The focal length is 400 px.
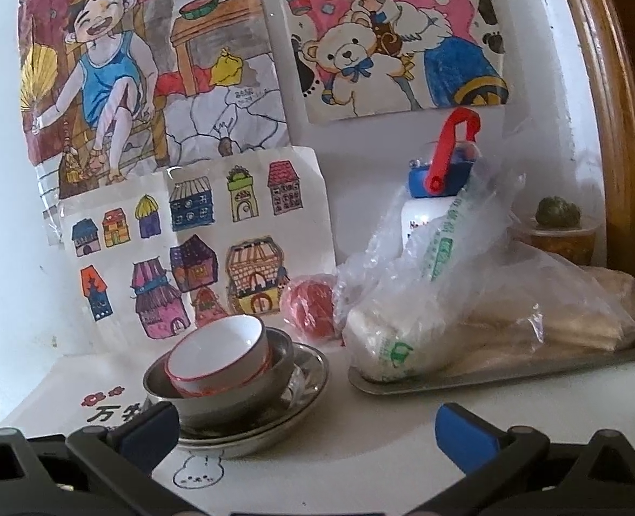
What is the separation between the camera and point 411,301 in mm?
301

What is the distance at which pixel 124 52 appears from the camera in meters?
0.442

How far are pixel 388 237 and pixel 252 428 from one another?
0.849 ft

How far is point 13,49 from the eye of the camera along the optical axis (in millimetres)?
434

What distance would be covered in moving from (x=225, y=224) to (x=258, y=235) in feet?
0.149

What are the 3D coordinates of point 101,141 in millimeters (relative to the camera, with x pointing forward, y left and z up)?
(474, 293, 168)

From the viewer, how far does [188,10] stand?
0.432 metres

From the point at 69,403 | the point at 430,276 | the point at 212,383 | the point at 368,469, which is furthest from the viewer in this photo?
the point at 69,403

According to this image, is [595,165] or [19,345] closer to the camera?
[595,165]

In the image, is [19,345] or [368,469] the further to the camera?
[19,345]

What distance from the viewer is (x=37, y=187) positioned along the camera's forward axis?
19.25 inches

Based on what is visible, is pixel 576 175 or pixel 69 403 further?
pixel 576 175

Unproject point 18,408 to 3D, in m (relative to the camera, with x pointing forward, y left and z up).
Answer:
(0.397, 0.406, -0.189)

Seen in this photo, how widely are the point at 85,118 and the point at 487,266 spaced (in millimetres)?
529

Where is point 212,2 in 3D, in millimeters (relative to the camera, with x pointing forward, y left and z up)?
(430, 131, 339)

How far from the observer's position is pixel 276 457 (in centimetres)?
26.6

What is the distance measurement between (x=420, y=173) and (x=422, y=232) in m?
0.098

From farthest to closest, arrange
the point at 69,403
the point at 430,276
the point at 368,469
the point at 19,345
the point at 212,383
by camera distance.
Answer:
1. the point at 19,345
2. the point at 69,403
3. the point at 430,276
4. the point at 212,383
5. the point at 368,469

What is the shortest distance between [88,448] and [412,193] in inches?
16.26

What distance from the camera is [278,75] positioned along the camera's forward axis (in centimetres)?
45.4

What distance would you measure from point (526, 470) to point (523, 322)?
0.253 meters

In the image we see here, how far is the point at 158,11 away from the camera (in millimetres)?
431

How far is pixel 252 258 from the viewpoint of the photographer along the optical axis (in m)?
0.506
